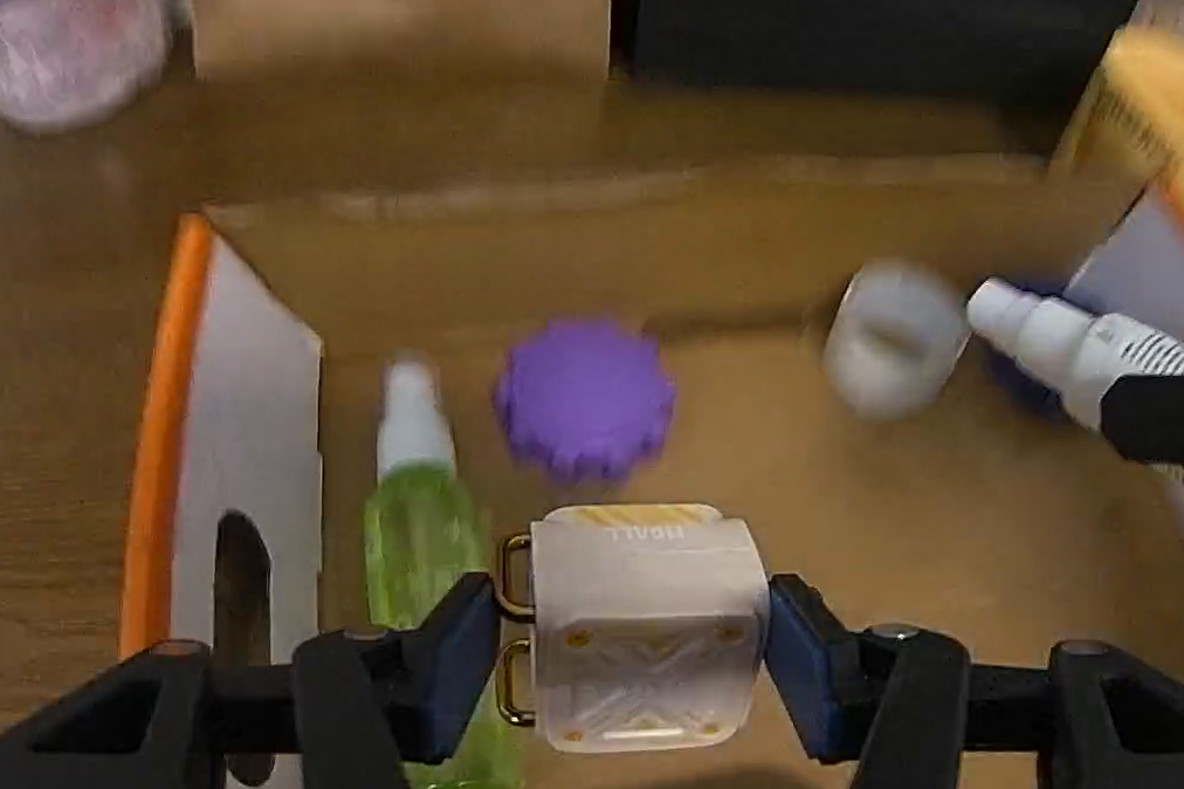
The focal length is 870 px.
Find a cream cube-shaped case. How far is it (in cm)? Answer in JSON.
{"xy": [639, 633], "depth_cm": 14.2}
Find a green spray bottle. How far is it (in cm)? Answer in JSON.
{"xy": [422, 522], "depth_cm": 22.1}
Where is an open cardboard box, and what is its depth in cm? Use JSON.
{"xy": [170, 418], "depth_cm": 18.1}
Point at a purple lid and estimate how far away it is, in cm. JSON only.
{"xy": [582, 392], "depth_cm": 25.9}
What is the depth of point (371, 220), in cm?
24.0
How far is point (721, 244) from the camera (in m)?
0.275
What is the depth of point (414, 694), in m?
0.099
